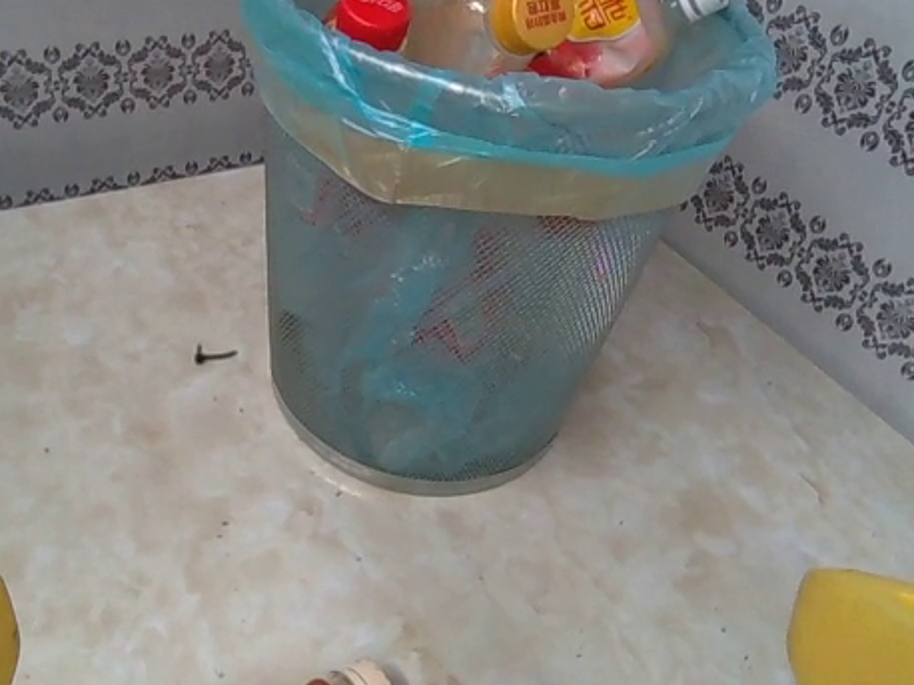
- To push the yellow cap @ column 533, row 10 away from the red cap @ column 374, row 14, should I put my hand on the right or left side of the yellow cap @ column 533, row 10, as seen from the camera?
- Left.
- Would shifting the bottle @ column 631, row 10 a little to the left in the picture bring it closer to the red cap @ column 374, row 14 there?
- Yes.
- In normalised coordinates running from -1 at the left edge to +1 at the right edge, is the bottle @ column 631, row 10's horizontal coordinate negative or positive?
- Positive.
